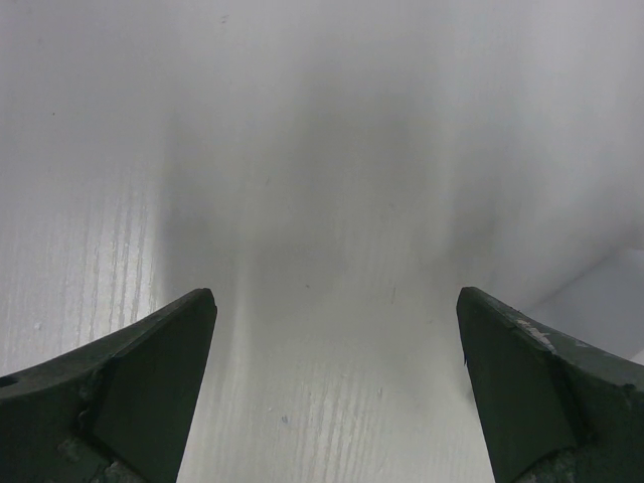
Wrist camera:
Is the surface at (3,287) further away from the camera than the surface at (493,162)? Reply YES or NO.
NO
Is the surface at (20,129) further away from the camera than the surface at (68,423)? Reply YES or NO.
YES
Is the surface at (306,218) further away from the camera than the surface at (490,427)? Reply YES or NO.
YES
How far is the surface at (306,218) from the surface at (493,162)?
roughly 3.6 in
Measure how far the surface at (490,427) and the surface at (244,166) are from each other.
roughly 5.0 in
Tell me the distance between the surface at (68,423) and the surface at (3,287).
roughly 4.7 in
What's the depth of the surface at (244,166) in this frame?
roughly 6.9 in
